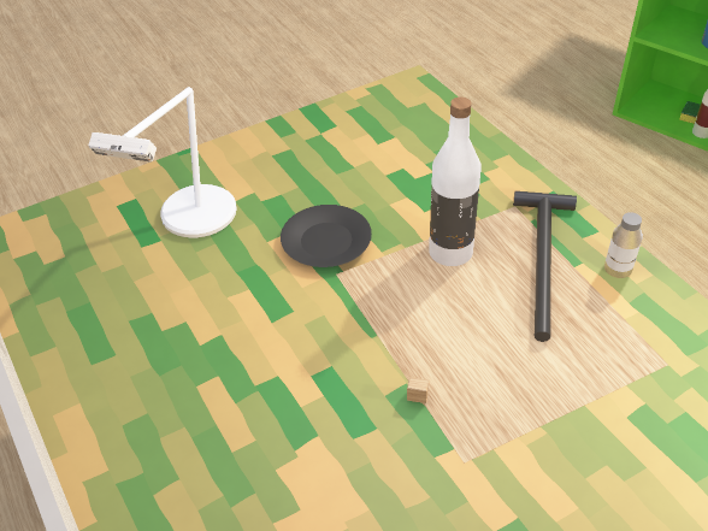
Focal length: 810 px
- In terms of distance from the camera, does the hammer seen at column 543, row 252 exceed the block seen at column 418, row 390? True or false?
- true
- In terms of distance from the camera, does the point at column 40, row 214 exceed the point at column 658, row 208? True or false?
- false
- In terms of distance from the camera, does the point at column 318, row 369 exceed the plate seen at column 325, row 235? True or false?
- false
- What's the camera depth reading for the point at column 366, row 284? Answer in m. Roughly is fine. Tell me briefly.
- Looks like 1.4 m.
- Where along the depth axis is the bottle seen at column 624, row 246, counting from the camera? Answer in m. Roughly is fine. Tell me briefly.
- 1.3 m, roughly.
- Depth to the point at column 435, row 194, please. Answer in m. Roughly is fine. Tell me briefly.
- It's 1.3 m away.
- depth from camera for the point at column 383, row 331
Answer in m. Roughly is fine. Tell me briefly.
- Somewhere near 1.3 m.
